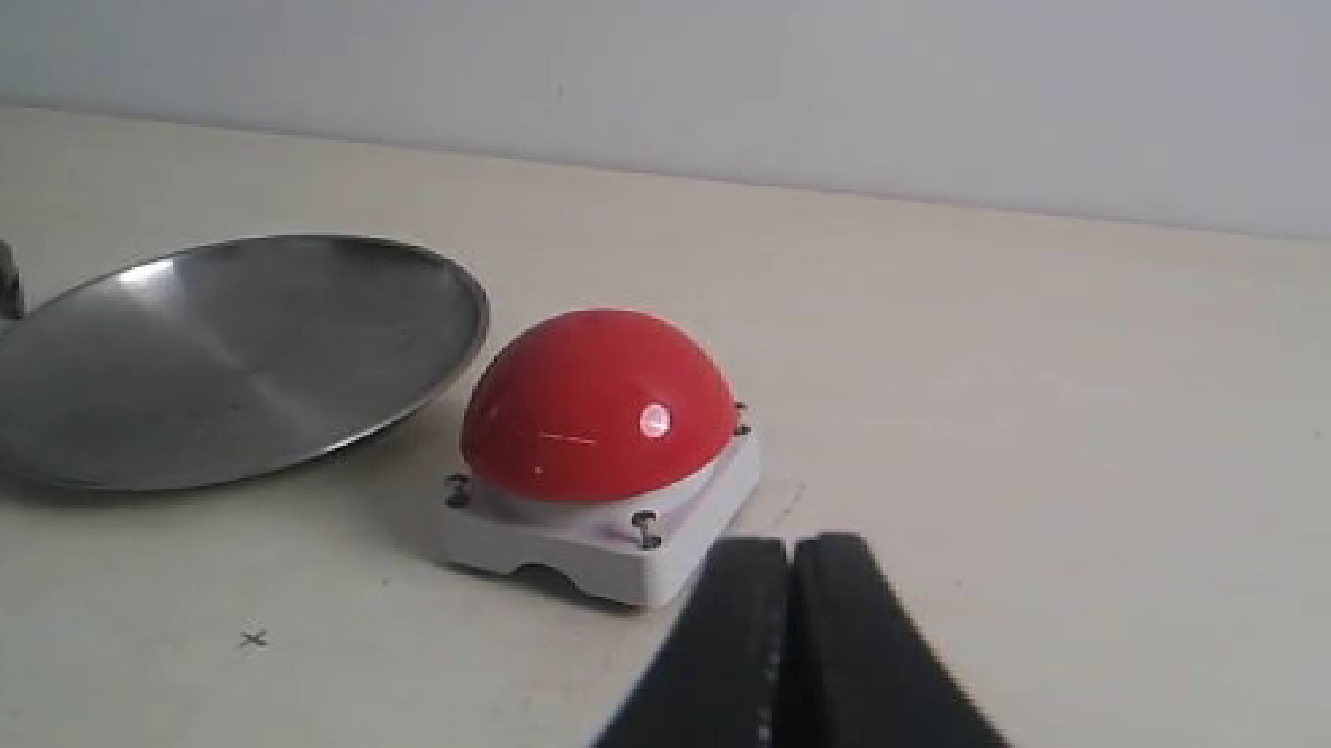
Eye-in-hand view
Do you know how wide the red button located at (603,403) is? It's about 8 centimeters across.
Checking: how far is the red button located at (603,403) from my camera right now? About 41 centimeters from the camera.
